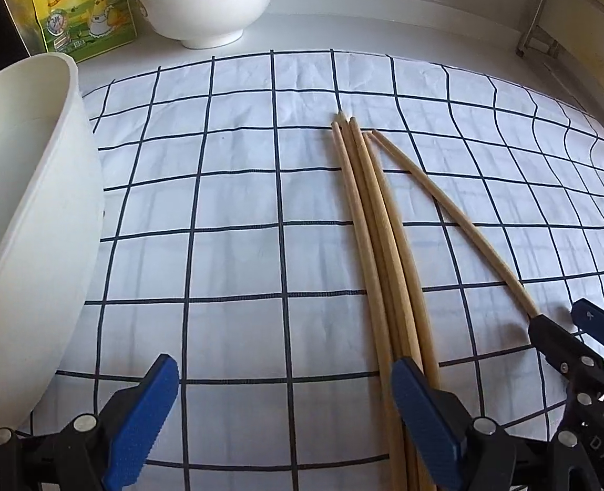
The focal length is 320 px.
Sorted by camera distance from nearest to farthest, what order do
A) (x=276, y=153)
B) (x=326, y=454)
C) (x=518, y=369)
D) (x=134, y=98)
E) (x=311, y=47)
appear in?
(x=326, y=454)
(x=518, y=369)
(x=276, y=153)
(x=134, y=98)
(x=311, y=47)

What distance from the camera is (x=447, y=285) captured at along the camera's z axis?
0.155m

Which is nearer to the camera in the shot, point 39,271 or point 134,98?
point 39,271

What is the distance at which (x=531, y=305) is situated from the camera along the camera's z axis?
149 mm

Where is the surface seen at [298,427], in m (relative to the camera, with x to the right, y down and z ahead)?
(-0.001, 0.076, 0.119)

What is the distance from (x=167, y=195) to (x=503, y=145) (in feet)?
0.828

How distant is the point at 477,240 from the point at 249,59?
208 millimetres

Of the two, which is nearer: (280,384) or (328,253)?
(280,384)

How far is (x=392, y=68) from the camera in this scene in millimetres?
220

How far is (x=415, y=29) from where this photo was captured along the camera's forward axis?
0.329m

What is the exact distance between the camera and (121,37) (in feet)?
0.928

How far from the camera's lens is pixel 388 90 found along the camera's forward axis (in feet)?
0.734

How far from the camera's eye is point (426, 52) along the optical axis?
0.294 metres

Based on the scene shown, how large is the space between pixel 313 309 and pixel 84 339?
0.117m

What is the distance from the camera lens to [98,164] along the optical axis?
0.149 metres

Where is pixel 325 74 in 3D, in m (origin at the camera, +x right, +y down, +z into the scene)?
(0.019, -0.131, 0.222)

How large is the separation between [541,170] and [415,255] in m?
0.164

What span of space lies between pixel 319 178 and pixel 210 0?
0.189m

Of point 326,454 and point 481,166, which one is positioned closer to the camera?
point 326,454

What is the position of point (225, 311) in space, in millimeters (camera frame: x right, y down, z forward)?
(-35, 30, 142)

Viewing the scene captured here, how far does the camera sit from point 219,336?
0.136 m

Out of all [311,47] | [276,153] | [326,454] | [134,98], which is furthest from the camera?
[311,47]

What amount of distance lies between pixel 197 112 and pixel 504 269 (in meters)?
0.223
